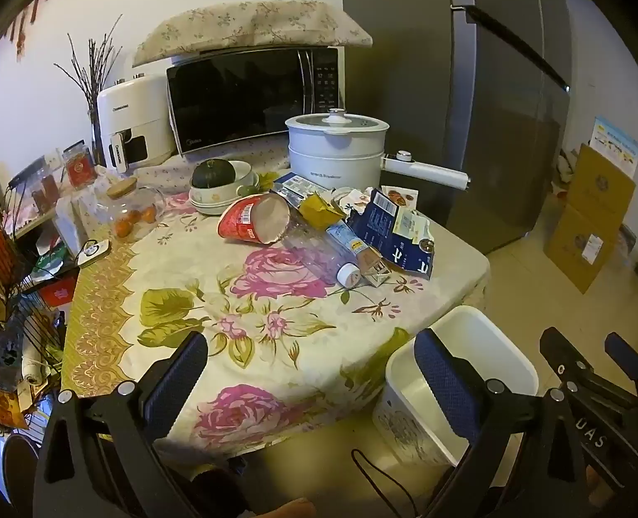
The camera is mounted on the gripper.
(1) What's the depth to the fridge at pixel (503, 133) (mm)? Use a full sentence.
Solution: The estimated depth of the fridge at pixel (503, 133) from the camera is 492mm.
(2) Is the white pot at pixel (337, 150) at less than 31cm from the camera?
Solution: No
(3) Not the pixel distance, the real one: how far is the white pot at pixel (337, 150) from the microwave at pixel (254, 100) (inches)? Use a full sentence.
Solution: Between the white pot at pixel (337, 150) and the microwave at pixel (254, 100), the distance is 11.0in.
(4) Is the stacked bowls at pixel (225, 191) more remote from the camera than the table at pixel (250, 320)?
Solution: Yes
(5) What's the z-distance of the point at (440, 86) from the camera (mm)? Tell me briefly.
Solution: From the lens, the point at (440, 86) is about 460mm away.
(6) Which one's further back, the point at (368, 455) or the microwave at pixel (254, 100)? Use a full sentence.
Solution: Checking the point at (368, 455) against the microwave at pixel (254, 100), the farther from the camera turns out to be the microwave at pixel (254, 100).
